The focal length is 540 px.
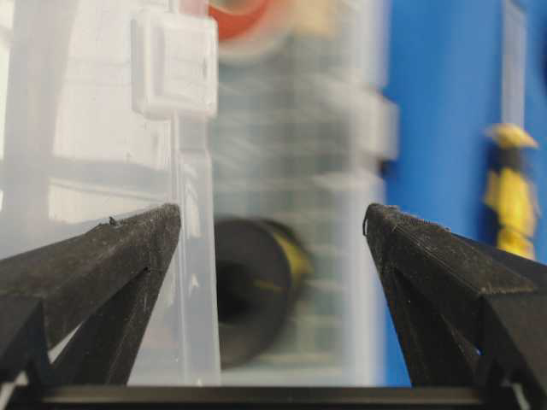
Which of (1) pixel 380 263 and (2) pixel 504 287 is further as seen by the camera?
(1) pixel 380 263

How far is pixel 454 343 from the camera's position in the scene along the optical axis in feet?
0.417

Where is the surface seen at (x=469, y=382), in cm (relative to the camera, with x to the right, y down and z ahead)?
(4.5, 4.0, 11.8)

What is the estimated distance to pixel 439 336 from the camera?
0.423 ft

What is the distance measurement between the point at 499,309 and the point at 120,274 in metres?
0.081

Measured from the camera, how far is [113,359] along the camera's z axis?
127 mm

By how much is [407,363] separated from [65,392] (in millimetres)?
78

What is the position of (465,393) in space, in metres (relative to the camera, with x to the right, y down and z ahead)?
(0.035, 0.033, 0.093)

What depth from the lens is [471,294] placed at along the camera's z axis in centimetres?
9.4

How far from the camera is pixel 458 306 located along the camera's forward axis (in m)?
0.099

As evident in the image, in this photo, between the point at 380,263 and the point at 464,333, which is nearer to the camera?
the point at 464,333

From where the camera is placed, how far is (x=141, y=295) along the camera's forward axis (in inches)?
5.59

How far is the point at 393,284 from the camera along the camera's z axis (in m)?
0.142

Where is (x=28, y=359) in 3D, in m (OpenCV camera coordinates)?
(-0.039, 0.026, 0.090)

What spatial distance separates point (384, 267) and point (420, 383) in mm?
35

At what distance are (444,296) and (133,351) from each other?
0.254 ft

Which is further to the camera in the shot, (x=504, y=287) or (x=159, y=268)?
(x=159, y=268)

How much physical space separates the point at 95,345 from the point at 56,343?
3.4 centimetres

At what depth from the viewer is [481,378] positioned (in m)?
0.092

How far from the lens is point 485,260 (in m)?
0.109
